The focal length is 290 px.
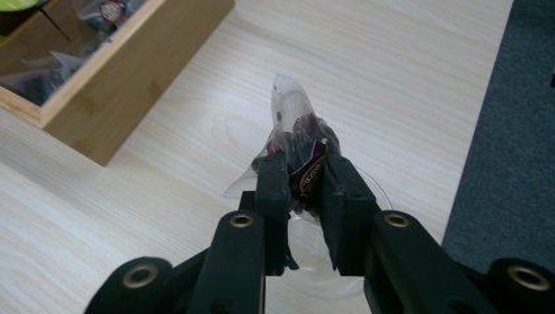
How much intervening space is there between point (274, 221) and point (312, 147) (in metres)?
0.032

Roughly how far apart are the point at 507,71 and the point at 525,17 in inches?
14.44

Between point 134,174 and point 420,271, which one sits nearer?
point 420,271

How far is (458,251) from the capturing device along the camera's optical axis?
3.177ft

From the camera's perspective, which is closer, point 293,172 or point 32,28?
point 293,172

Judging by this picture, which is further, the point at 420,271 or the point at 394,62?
the point at 394,62

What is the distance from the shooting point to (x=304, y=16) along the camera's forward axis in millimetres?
327

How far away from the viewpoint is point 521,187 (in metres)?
1.056

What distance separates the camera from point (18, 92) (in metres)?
0.223

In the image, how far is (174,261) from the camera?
224 millimetres

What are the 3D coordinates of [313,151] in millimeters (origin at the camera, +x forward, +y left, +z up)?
(95, -12, 2)

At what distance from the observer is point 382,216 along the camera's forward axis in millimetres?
73

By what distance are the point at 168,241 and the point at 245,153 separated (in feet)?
0.320

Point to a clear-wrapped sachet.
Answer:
(295, 127)

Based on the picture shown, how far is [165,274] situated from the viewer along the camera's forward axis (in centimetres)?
5.8

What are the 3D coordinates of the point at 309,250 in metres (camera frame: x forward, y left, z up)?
(0.227, -0.026, -0.075)

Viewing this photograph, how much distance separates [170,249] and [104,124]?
11.5 centimetres

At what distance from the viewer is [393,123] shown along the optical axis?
27.4 cm
